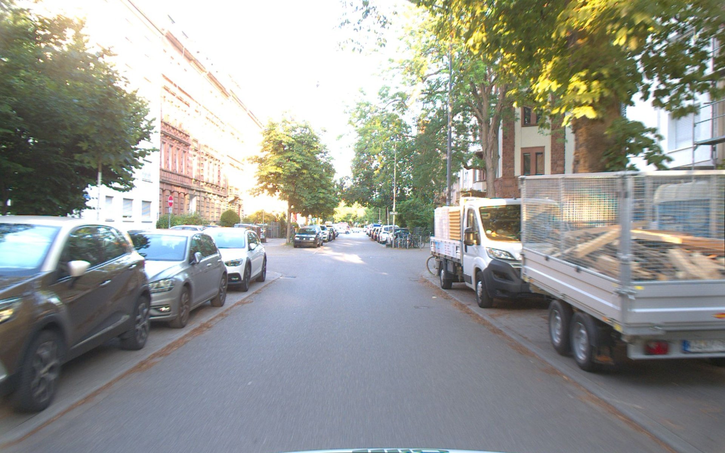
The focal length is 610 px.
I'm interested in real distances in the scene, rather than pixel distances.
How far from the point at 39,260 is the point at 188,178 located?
49.6 m

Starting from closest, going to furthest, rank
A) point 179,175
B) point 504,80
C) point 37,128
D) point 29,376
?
1. point 29,376
2. point 37,128
3. point 504,80
4. point 179,175

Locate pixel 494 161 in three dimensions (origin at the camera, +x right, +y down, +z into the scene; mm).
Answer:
(8947, -4167, 43335)

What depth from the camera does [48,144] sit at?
15.7m

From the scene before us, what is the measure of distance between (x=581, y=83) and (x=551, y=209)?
2549 millimetres

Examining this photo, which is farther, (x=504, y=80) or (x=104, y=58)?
(x=504, y=80)

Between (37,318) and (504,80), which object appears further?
(504,80)

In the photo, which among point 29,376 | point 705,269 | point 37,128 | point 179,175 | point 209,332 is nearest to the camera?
point 29,376

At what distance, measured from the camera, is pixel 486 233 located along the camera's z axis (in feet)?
40.3

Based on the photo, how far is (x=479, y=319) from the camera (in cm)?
1071

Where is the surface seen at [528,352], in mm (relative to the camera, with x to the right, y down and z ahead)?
(2050, 1573, 7794)

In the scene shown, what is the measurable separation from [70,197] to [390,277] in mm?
9629

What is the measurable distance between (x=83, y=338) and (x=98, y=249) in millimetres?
1090

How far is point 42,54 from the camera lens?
34.6 feet

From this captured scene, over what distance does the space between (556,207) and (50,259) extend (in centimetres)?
559

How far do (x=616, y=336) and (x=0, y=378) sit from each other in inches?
219

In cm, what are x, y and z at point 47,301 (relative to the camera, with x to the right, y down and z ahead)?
(-266, 62, 506)

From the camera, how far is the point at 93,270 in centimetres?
615

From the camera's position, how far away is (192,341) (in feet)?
27.6

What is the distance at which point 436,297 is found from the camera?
46.0 feet

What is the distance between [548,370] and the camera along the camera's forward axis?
6.74m

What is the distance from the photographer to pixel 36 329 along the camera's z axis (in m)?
4.82

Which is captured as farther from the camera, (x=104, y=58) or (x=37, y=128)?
(x=37, y=128)
